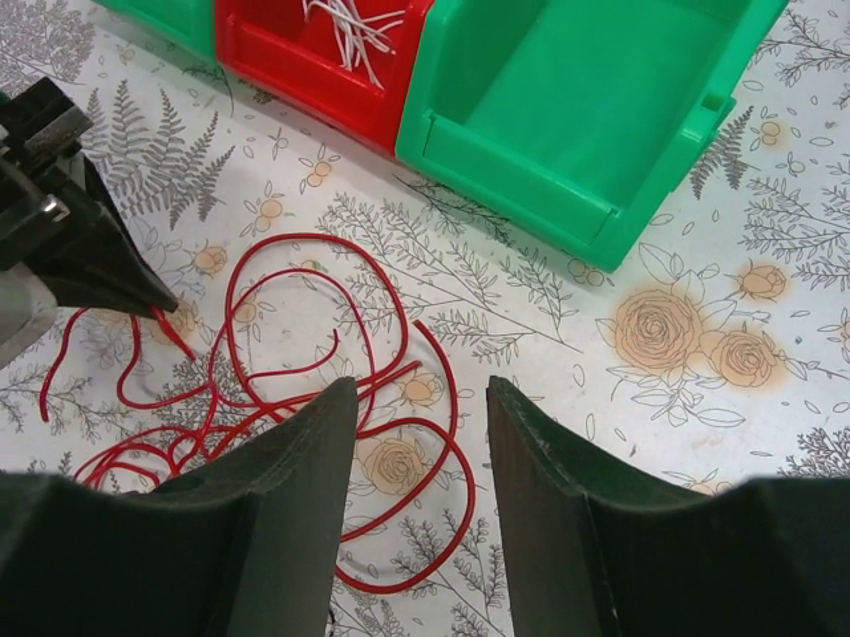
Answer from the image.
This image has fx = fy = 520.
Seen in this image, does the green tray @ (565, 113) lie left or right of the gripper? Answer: right
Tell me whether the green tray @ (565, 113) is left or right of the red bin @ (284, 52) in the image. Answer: right
